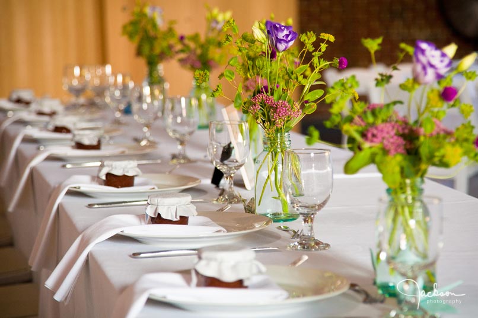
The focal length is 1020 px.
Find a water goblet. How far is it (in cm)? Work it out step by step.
Location: (410, 246)
Edge pixels: (407, 317), (411, 196)
Size in the image = sqrt((411 - 407)^2 + (317 - 196)^2) = 121 px
Physical size ≈ 15.7 cm
Depth = focal length * physical size / size in the image = 1020 * 15.7 / 121 = 132.3 cm
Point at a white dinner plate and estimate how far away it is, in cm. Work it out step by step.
Location: (286, 279)
Edge pixels: (149, 297), (349, 281)
Size in the image = sqrt((349 - 149)^2 + (297 - 281)^2) = 201 px
Physical size ≈ 26.8 cm
Depth = focal length * physical size / size in the image = 1020 * 26.8 / 201 = 136.0 cm
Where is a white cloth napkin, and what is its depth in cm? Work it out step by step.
Location: (52, 214)
Edge pixels: (28, 263), (96, 177)
Size in the image = sqrt((96 - 28)^2 + (263 - 177)^2) = 110 px
Physical size ≈ 21.5 cm
Depth = focal length * physical size / size in the image = 1020 * 21.5 / 110 = 199.4 cm
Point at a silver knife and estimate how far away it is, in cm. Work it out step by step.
Location: (185, 252)
Edge pixels: (129, 256), (277, 249)
Size in the image = sqrt((277 - 129)^2 + (256 - 249)^2) = 148 px
Physical size ≈ 22.8 cm
Depth = focal length * physical size / size in the image = 1020 * 22.8 / 148 = 157.1 cm
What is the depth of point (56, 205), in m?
1.987
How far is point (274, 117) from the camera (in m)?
1.823
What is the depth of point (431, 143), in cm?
132.0
